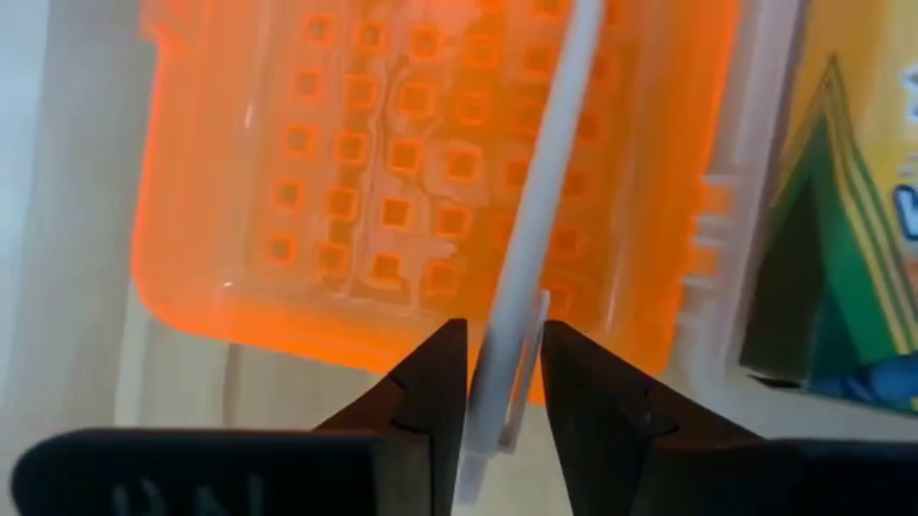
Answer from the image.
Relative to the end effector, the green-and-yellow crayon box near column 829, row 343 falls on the right.
